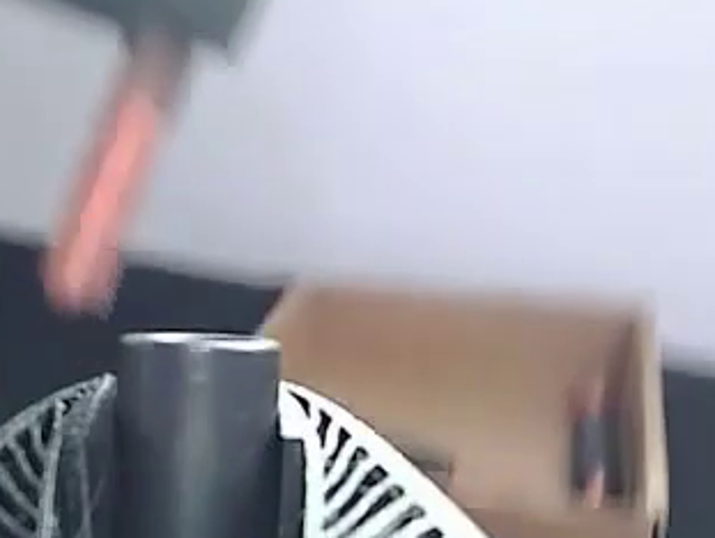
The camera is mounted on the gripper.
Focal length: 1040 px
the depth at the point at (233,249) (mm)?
592 millimetres

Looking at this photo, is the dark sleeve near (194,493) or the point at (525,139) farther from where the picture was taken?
the point at (525,139)

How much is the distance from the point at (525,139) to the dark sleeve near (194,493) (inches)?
15.8 inches

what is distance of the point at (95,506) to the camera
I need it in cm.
11.7 centimetres

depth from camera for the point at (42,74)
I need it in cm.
61.8 centimetres

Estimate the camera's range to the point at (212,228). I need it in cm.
59.3 centimetres

